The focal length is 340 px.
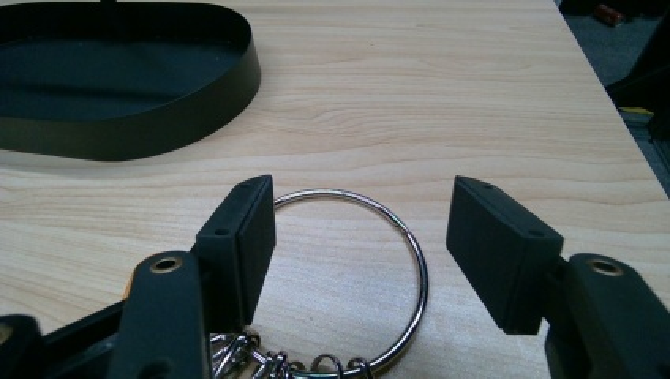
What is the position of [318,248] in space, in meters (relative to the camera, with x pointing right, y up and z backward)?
(-0.007, -0.026, -0.153)

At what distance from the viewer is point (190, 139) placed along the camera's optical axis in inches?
8.08

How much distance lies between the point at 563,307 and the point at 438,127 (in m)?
0.150

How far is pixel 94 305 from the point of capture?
14.1 cm

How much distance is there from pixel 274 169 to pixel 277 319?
0.083 m

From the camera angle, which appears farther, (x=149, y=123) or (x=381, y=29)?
(x=381, y=29)

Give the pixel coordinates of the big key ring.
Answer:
(411, 261)

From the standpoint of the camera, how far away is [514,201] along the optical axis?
0.284 feet

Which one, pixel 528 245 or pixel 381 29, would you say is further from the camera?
pixel 381 29

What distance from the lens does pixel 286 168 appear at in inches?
7.40

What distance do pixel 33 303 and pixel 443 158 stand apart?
200mm

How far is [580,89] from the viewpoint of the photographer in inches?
8.63

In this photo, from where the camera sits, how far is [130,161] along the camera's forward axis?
200mm

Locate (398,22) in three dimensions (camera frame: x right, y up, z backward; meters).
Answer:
(0.057, 0.148, -0.304)

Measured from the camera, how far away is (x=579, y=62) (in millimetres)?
241

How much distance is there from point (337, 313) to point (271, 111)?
0.142 metres

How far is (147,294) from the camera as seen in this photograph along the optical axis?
58mm

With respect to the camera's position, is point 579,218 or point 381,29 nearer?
point 579,218
